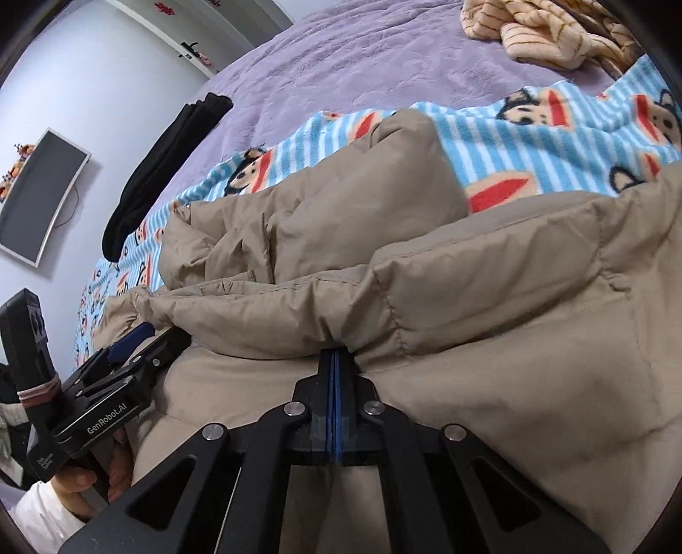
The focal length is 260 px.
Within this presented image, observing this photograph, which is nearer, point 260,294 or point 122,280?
point 260,294

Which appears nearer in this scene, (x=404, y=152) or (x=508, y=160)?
(x=404, y=152)

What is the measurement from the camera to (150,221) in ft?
1.140

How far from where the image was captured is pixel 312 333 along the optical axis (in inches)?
4.20

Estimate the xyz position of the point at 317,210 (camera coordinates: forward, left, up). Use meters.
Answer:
(0.125, 0.008, 0.039)

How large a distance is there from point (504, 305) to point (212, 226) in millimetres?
203

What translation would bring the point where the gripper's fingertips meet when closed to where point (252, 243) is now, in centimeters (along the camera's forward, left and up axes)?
(1.6, 4.8, 6.4)

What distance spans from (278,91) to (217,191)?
0.231 meters

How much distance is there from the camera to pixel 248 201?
18.6cm

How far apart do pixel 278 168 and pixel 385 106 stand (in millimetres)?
128

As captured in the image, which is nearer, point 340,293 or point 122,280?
point 340,293

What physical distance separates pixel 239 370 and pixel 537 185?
209mm

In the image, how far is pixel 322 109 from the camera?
263 millimetres

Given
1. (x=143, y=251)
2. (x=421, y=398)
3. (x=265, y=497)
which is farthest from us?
(x=143, y=251)

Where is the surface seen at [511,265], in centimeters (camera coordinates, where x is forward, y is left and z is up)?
(7.6, -6.2, 0.9)

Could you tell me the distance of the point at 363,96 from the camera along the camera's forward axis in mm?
240

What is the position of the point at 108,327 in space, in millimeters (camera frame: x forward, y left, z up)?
(217, 258, -41)

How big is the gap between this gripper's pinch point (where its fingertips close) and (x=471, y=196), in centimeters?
13.1

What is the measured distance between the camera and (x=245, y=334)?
11.7 cm

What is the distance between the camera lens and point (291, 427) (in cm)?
6.9

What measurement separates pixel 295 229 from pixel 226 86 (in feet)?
2.731

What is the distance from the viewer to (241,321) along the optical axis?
11.5cm

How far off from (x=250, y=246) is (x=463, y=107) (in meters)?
0.213

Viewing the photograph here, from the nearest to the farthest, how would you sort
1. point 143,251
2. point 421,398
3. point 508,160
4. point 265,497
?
point 265,497, point 421,398, point 508,160, point 143,251

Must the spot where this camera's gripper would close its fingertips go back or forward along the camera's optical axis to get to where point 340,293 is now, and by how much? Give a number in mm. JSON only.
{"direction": "back", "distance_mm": 32}

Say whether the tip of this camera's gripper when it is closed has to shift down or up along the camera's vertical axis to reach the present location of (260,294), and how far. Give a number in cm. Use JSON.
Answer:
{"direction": "up", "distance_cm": 3.5}

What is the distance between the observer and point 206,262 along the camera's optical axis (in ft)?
0.524
